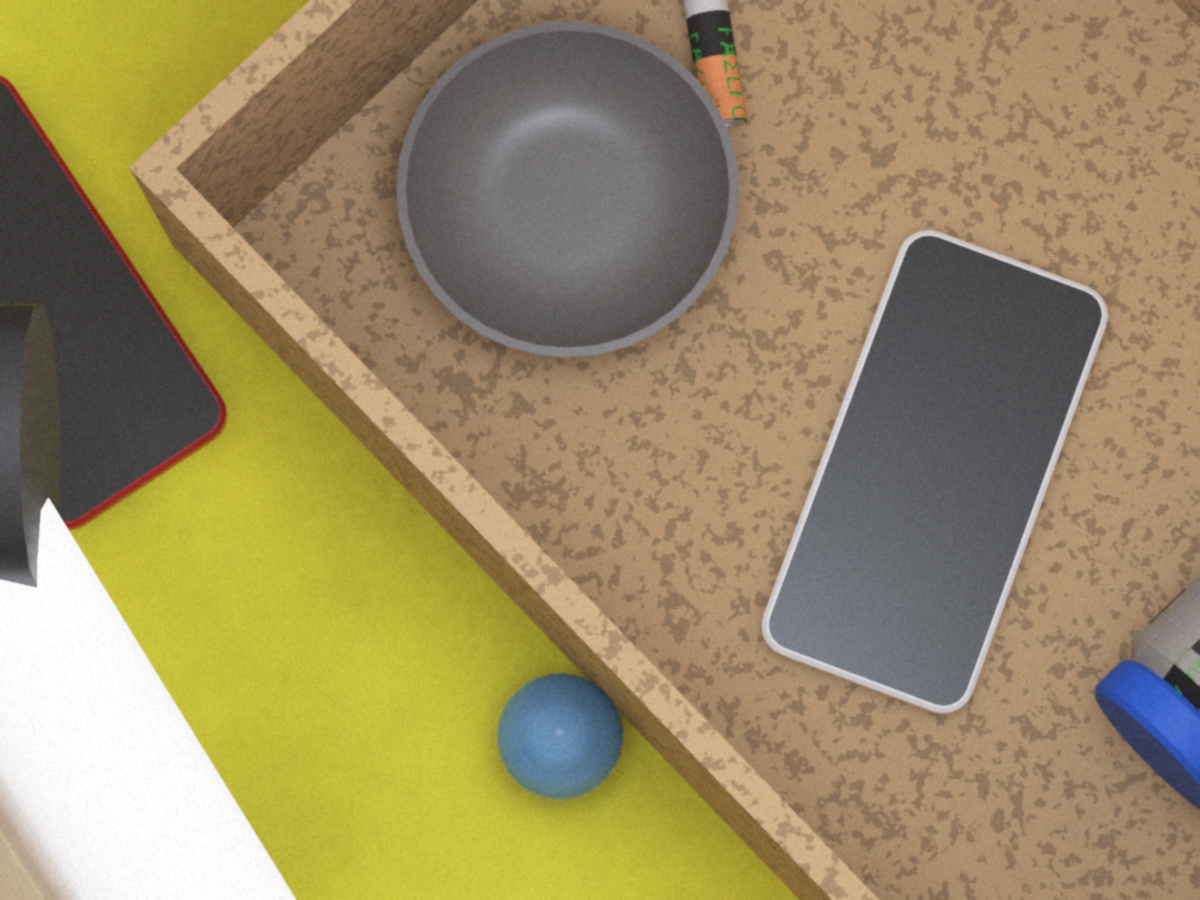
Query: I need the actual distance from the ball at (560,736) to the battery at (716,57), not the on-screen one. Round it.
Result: 0.2 m.
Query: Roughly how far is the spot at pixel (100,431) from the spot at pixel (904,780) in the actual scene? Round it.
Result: 0.3 m.
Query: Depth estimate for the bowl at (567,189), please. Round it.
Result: 1.3 m.
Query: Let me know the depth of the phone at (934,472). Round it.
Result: 1.3 m.
